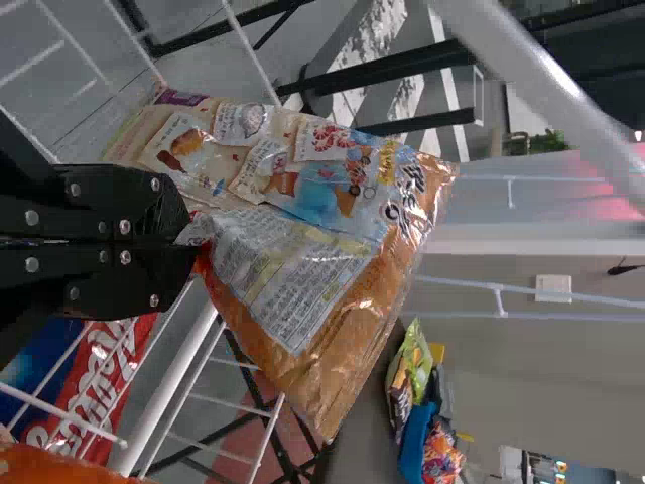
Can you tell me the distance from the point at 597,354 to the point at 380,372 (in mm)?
736

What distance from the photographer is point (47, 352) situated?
23.8 cm

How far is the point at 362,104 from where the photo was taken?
280.9 centimetres

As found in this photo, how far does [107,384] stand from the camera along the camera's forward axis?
0.26 metres

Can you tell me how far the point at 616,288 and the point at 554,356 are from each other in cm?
33.9

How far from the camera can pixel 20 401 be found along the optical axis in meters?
0.23

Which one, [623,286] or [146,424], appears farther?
[623,286]

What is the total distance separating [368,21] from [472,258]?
210.2cm

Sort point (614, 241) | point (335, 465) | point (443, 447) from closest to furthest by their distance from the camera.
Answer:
1. point (614, 241)
2. point (335, 465)
3. point (443, 447)

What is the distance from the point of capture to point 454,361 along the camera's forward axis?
1469mm

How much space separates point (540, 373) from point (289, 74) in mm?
1764

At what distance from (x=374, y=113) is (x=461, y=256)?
5.355 ft

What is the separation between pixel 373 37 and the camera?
118.24 inches

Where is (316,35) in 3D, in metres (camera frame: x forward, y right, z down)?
(2.297, -0.059, -1.188)

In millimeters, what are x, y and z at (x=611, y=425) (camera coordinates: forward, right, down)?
(1377, 994, 650)

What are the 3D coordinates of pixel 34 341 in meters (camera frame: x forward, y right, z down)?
(0.235, -0.174, 0.061)

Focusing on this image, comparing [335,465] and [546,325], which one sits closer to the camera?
[335,465]

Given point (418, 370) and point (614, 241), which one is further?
point (418, 370)

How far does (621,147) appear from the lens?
19.1cm

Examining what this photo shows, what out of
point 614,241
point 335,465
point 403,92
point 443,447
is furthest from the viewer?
point 403,92

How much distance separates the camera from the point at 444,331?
1546 millimetres

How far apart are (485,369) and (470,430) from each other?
62.9 cm

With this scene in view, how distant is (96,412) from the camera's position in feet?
0.82
